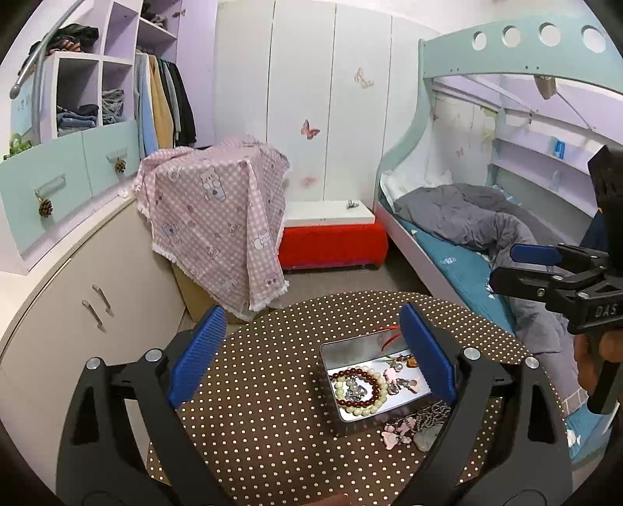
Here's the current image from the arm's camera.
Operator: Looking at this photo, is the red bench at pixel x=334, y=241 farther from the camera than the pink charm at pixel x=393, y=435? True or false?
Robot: true
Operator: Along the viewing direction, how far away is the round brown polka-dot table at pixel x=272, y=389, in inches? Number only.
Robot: 9.7
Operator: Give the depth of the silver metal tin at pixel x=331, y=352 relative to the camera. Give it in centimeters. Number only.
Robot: 24.3
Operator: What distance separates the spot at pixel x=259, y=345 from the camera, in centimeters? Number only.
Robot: 30.7
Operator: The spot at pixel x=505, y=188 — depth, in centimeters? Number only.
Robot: 157.5
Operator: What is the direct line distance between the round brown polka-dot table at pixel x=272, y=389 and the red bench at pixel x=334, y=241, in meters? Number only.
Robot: 1.223
